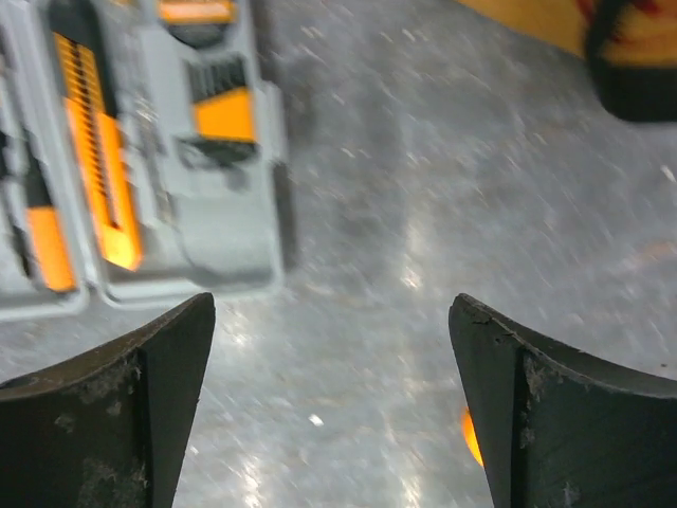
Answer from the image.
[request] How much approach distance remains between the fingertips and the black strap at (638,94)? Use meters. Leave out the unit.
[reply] 0.104
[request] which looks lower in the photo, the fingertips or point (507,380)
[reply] Point (507,380)
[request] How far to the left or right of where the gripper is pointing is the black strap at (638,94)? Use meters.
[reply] right: 0.150
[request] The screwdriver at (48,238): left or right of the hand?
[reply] left
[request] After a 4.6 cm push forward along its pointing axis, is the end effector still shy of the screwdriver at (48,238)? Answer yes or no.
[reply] Yes
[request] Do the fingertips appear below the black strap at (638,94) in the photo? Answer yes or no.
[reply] Yes
